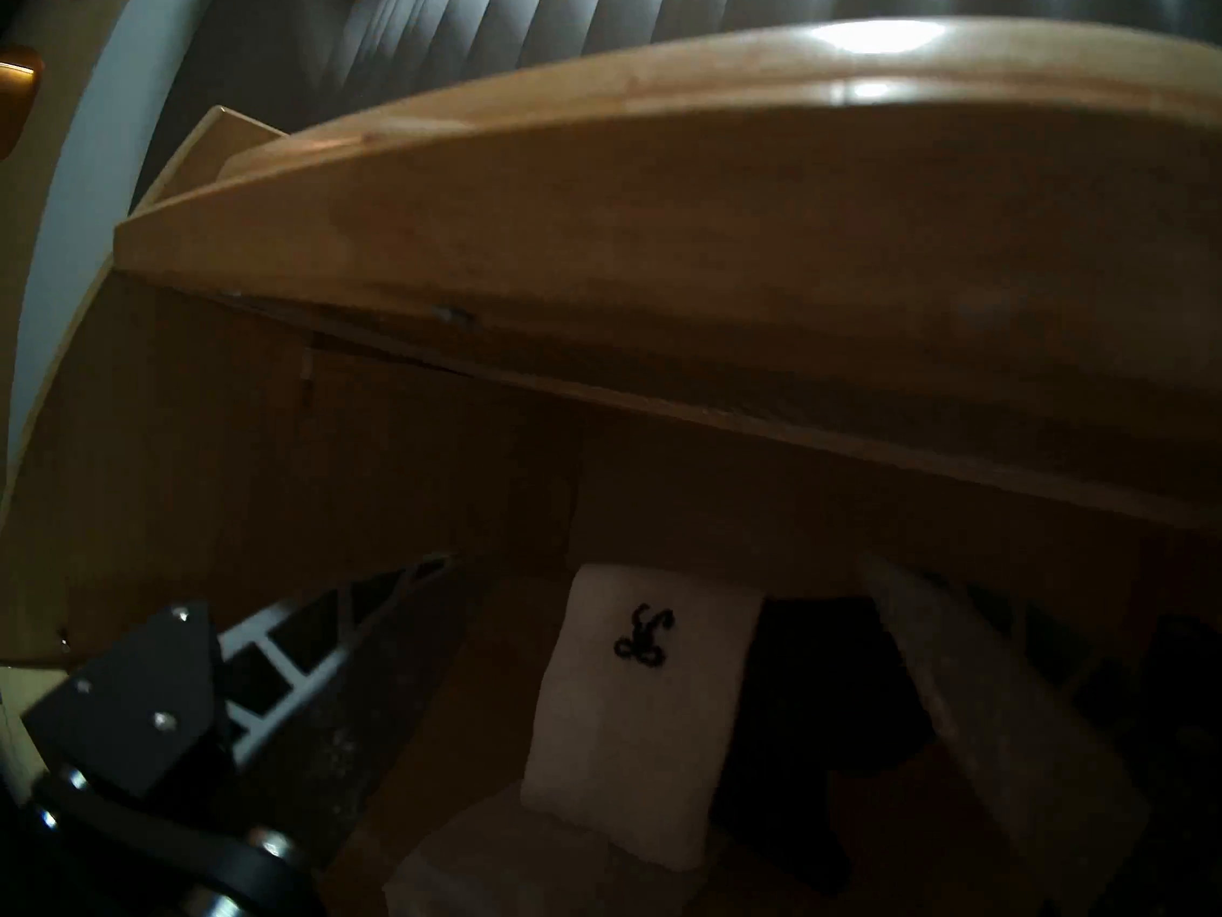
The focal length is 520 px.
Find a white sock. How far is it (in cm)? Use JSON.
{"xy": [634, 717], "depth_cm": 16.2}
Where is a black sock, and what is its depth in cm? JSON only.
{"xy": [814, 697], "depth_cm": 16.2}
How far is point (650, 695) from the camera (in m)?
0.16
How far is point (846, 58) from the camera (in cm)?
6.5
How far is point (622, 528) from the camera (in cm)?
39.5
